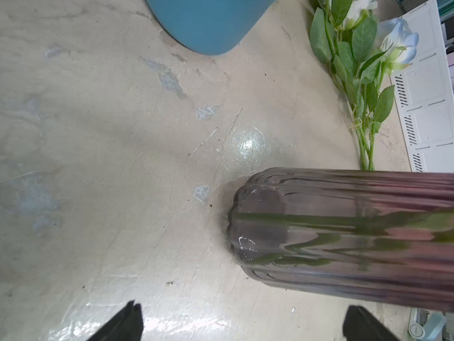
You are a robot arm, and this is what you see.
Q1. Where does the blue vase at pixel (x=213, y=17) sit laterally compared with the fingertips in cm? No need to be exact. Count right as positive.
A1. -2

Q2. Robot self-check: advance 31 centimeters in gripper direction; still short of the blue vase at pixel (x=213, y=17)? Write 1 for yes and 0 for no.
A2. 0

